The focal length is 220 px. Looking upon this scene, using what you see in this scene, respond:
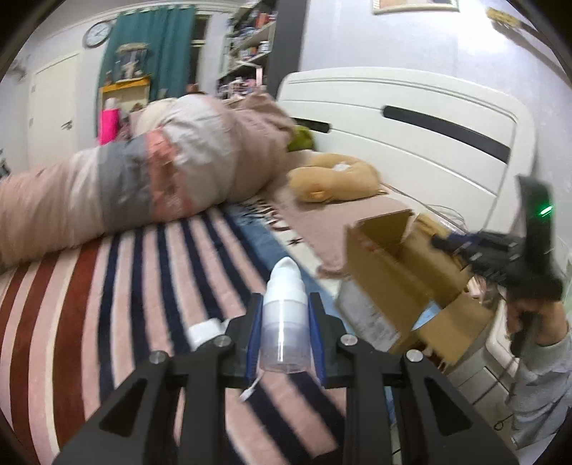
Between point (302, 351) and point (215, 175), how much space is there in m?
0.552

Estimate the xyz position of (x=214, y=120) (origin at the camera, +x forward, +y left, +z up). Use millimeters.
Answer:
(497, 188, 324)

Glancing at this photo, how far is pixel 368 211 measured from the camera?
52.1 centimetres

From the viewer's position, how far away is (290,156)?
2.770ft

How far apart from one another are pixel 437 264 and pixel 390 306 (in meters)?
0.148

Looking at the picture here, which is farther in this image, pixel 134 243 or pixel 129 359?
pixel 134 243

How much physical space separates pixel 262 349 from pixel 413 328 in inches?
8.12

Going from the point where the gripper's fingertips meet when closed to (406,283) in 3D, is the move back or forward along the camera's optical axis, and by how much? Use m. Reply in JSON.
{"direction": "forward", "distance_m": 0.079}

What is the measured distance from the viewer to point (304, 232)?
559 mm

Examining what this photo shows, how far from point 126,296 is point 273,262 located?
1.060 feet

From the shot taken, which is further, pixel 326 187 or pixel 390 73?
pixel 390 73

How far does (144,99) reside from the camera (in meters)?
1.791

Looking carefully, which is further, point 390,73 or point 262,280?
point 390,73

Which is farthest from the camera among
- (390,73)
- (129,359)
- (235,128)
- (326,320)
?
(390,73)

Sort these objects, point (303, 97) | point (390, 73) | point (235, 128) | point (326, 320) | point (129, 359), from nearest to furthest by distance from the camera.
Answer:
point (326, 320), point (129, 359), point (235, 128), point (390, 73), point (303, 97)

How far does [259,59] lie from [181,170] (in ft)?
4.736

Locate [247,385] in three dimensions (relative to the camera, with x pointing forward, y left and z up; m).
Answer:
(0.067, 0.014, -0.052)

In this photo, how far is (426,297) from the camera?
7.41 inches

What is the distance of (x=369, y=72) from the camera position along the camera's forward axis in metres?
0.705

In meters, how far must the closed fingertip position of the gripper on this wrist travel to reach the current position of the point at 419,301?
0.162

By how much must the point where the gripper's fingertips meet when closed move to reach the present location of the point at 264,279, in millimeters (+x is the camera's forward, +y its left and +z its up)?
(303, 42, -40)

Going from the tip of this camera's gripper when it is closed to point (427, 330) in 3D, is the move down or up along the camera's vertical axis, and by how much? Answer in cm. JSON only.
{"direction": "down", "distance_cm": 7.2}

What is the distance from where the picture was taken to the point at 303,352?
10.1 cm

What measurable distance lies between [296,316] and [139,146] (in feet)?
2.012

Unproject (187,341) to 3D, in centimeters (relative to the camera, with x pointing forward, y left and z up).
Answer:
(28.6, 15.0, -15.2)

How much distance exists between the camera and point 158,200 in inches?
20.17

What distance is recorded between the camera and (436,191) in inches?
23.69
